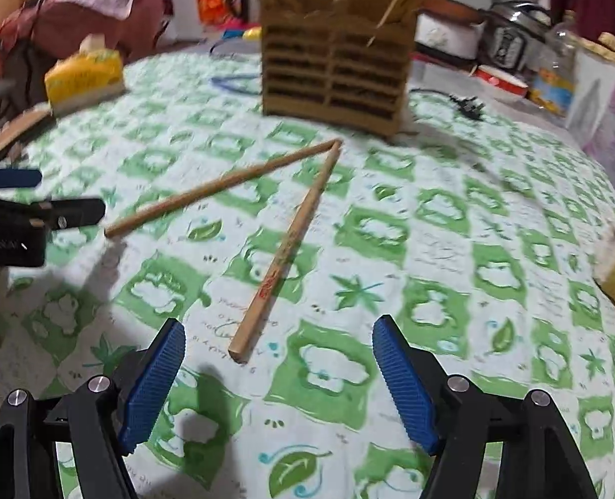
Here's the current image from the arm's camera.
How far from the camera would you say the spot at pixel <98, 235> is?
17.0 centimeters
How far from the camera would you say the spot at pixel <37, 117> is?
25.3 centimeters
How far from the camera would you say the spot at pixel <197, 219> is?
18.8 centimeters
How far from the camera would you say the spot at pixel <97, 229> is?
17.3 centimeters
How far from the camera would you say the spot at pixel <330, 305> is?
15.5 centimeters
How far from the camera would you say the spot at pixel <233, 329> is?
14.1 centimeters
